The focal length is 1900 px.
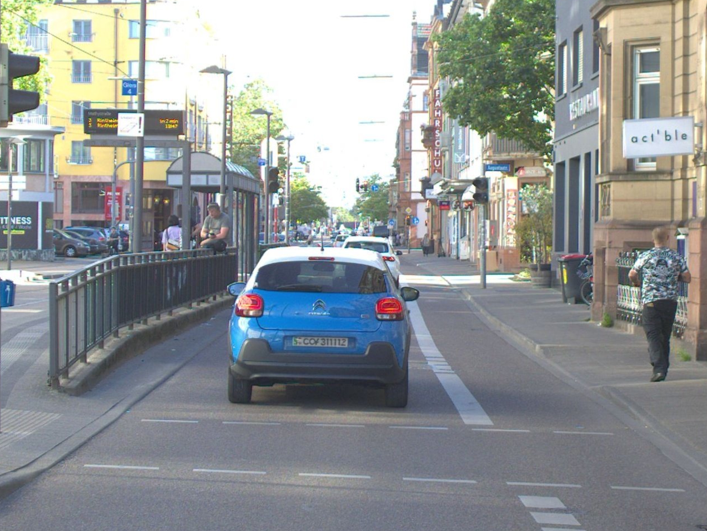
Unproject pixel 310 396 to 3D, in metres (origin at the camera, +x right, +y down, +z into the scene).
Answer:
(-0.41, 1.23, 18.06)

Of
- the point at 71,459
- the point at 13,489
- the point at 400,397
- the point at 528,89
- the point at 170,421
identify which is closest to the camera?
the point at 13,489

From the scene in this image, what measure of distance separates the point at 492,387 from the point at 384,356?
320 cm

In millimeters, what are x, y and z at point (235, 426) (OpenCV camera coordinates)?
(-916, 1241, 14818)

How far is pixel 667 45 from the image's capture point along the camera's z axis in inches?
1259

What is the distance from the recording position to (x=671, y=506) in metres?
11.0

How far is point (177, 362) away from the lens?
71.7 ft

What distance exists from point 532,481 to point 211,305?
19.3 m

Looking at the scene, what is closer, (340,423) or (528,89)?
(340,423)

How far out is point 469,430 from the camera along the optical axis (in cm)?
1502

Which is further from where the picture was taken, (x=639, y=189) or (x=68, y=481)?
(x=639, y=189)

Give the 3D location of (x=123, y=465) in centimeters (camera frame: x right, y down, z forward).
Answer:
(-142, 123, 1175)

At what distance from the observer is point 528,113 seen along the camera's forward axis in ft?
198

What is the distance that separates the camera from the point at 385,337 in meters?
16.9

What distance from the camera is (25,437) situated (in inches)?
510

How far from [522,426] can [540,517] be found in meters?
5.74

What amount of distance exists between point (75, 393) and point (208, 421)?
200cm

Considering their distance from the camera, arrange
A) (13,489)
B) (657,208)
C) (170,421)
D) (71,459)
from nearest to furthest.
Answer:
(13,489) < (71,459) < (170,421) < (657,208)

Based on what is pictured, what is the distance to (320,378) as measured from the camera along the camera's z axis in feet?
56.8

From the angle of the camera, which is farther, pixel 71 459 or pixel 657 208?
pixel 657 208

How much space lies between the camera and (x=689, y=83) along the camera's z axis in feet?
103

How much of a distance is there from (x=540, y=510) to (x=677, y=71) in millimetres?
22157

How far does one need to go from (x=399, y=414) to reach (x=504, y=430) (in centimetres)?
143
